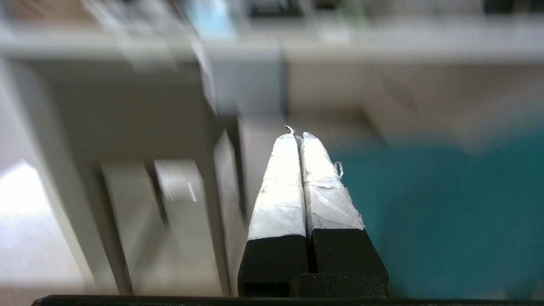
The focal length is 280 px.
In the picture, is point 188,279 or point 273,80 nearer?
point 188,279

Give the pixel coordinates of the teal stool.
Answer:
[446, 212]

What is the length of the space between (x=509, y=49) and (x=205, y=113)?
0.729 meters

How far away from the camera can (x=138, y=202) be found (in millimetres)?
1369

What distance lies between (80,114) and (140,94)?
16.3 centimetres

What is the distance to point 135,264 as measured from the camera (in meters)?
1.104

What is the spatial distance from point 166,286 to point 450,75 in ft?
4.854

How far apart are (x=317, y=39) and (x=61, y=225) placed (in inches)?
39.34

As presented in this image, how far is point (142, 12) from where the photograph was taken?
30.89 inches

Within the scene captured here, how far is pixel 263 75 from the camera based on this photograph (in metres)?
2.345

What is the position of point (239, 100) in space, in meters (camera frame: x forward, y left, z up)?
(2.452, 0.292, 0.497)

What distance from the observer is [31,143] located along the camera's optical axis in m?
0.785

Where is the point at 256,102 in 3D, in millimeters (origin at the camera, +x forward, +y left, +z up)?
(2469, 142, 488)

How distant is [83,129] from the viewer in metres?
0.672

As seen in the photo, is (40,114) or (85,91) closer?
(85,91)

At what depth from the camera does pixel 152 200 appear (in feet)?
4.852

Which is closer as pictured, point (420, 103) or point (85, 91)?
point (85, 91)

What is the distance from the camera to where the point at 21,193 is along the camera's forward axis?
155.3 cm
